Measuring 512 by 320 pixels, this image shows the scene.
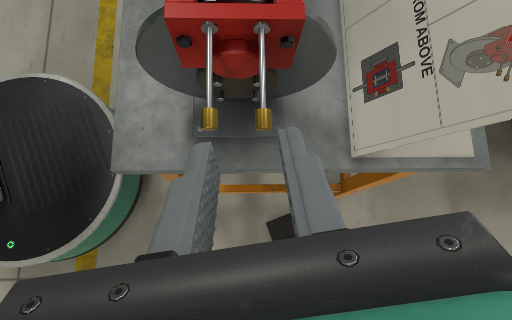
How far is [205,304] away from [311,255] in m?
0.024

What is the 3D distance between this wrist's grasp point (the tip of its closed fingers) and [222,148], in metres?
0.342

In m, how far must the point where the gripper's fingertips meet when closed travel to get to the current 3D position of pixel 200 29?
0.154

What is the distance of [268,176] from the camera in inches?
49.50

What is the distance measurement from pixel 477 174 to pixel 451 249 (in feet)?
4.836

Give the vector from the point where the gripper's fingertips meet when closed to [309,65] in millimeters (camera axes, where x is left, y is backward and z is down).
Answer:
(-68, -232, -109)

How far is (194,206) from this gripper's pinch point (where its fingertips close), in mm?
54

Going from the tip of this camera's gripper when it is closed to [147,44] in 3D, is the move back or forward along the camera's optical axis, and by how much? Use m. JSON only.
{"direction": "forward", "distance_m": 0.182}

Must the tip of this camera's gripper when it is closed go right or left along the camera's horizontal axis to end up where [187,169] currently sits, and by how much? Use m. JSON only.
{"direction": "left", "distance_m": 0.025}

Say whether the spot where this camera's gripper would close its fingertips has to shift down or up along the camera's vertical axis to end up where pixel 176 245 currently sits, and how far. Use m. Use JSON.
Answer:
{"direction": "down", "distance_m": 0.030}

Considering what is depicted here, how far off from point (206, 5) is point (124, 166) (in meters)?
0.308

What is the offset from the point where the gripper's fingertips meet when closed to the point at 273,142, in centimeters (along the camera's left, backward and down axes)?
(-3.1, -34.4, -2.3)

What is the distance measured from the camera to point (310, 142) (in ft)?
1.675

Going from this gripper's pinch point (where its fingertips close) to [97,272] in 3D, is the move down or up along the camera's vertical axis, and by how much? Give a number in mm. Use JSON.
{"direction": "down", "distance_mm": 31}

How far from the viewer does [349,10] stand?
536 millimetres

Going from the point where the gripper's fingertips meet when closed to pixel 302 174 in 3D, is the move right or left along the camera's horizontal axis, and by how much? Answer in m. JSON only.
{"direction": "right", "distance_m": 0.021}

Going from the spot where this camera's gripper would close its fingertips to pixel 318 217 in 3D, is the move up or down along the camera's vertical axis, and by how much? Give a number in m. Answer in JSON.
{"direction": "down", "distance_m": 0.021}

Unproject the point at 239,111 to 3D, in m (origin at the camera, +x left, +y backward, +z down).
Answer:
(0.025, -0.508, -0.074)

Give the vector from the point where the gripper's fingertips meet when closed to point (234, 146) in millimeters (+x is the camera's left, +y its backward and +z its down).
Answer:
(29, -340, -17)

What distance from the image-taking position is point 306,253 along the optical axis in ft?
0.240
